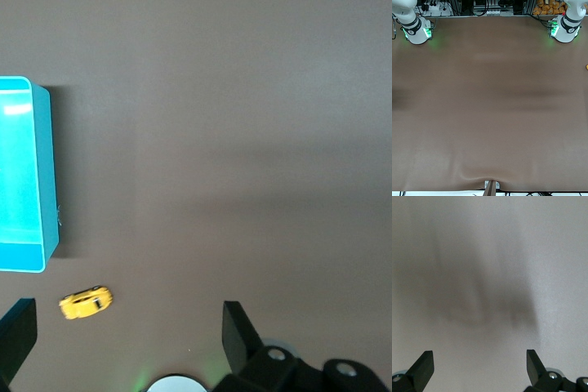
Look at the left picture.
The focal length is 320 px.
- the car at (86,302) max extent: 11 centimetres.
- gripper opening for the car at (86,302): 5 centimetres.
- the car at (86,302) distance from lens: 65 centimetres.
